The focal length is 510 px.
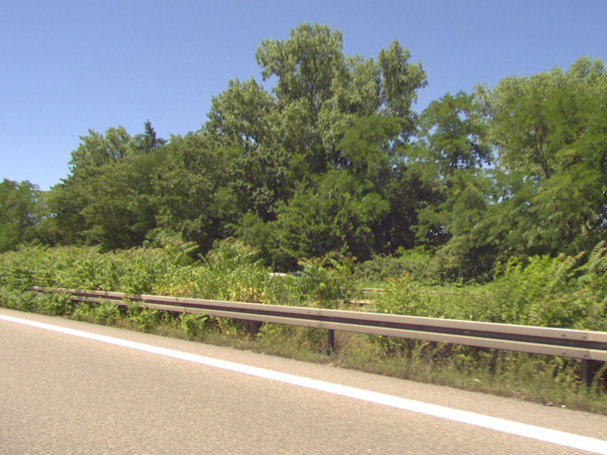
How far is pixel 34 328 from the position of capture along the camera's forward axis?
1250 centimetres

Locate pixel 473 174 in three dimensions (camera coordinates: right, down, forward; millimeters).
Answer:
(11613, -3477, 34177)

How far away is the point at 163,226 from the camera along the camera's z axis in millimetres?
66268

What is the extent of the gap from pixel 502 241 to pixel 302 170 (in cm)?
2361

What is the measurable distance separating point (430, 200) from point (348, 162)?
9471mm

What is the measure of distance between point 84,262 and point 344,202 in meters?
29.0

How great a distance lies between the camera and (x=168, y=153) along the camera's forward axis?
65.4 meters

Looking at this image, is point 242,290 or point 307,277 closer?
point 242,290

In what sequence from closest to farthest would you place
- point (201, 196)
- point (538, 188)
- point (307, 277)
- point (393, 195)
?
1. point (307, 277)
2. point (538, 188)
3. point (393, 195)
4. point (201, 196)

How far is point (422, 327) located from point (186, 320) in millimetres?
5714

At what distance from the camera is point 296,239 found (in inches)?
1669

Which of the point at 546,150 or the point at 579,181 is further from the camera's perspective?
the point at 546,150

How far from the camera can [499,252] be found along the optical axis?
34.6 m

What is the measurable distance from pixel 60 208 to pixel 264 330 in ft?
237

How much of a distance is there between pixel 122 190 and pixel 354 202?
118 ft

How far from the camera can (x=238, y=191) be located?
2069 inches

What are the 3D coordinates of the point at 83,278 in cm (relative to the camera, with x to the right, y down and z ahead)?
(-625, 145, 1513)

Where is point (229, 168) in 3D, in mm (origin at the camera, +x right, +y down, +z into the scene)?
(-7517, -5956, 54496)

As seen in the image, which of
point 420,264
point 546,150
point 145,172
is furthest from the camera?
point 145,172

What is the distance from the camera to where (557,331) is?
5344mm

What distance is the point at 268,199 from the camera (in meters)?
51.4

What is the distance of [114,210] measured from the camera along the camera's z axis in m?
65.4

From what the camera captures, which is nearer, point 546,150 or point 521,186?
point 521,186
